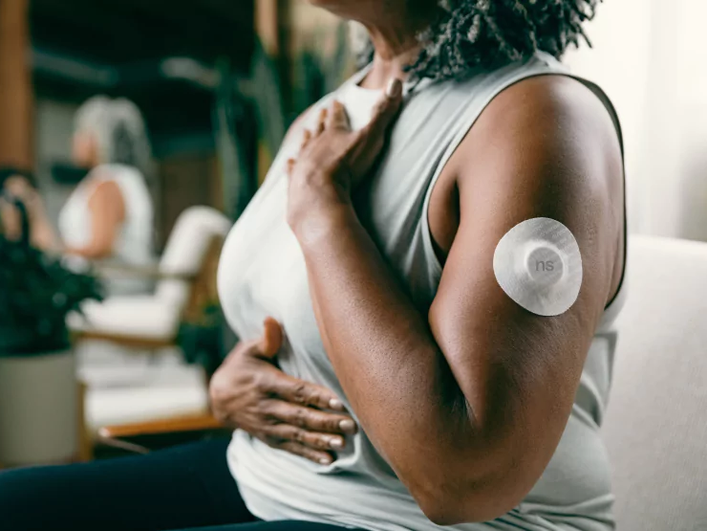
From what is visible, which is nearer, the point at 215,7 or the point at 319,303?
the point at 319,303

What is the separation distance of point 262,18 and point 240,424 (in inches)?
133

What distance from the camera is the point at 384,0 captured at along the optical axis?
757mm

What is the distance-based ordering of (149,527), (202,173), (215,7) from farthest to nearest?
(202,173)
(215,7)
(149,527)

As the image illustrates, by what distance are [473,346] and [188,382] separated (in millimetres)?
4145

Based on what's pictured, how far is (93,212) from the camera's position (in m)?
3.88

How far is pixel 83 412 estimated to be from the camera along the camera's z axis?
1743 millimetres

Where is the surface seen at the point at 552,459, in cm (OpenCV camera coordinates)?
(20, 19, 66)

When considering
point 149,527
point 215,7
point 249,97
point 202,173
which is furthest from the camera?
point 202,173

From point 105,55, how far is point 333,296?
9.13 m

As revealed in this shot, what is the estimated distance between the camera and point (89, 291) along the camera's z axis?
1745mm

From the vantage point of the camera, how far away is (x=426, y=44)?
76 centimetres

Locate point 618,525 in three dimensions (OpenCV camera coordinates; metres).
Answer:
(0.33, 0.32, 0.83)

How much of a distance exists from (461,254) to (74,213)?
4039 millimetres

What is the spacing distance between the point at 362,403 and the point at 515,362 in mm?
144

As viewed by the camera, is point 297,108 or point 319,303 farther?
point 297,108

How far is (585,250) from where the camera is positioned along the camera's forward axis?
0.54 metres

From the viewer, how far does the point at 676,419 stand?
794mm

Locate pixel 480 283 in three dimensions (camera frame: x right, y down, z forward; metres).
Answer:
(0.10, 0.01, 0.54)

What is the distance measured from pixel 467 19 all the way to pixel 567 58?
47.1 inches

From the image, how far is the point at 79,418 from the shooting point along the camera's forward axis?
1.73m

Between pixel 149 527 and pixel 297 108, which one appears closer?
pixel 149 527

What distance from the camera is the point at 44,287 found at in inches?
65.3
